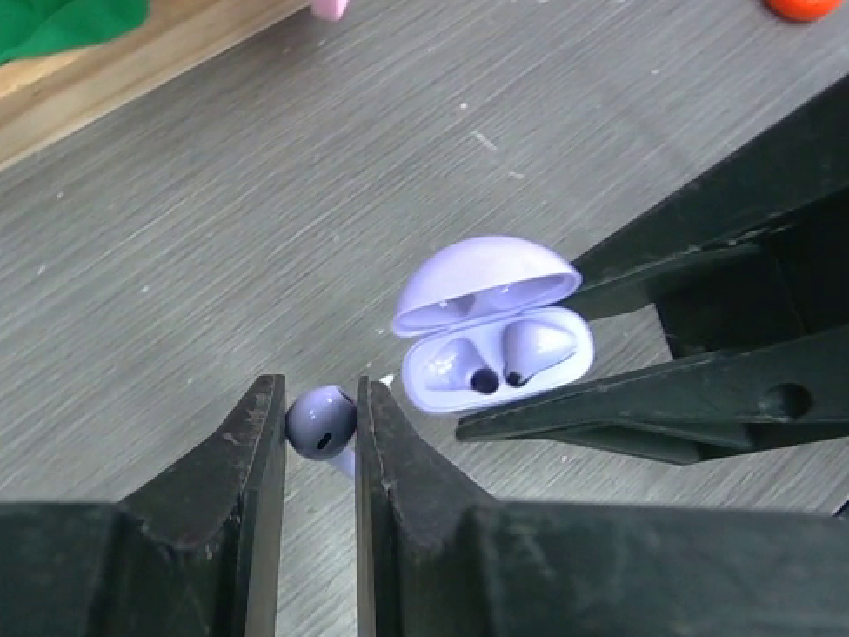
**Question:** How far is it from the lilac earbud at pixel (538, 347) over to the lilac charging case at pixel (481, 286)?
**Answer:** around 21 mm

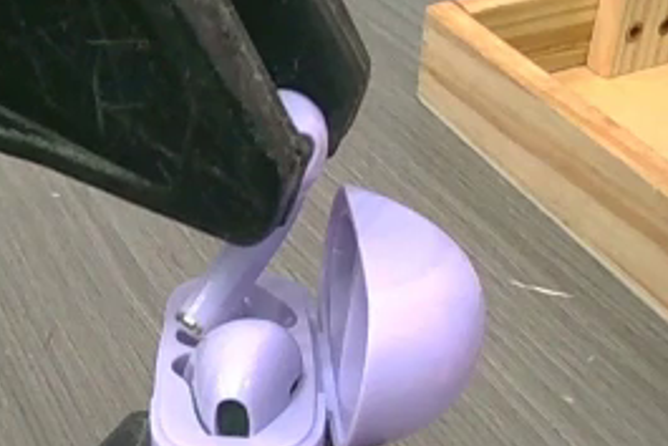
**Question:** How far is it from the lilac earbud at pixel (248, 369) over to the lilac charging case at pixel (394, 331)?
**Answer:** around 17 mm

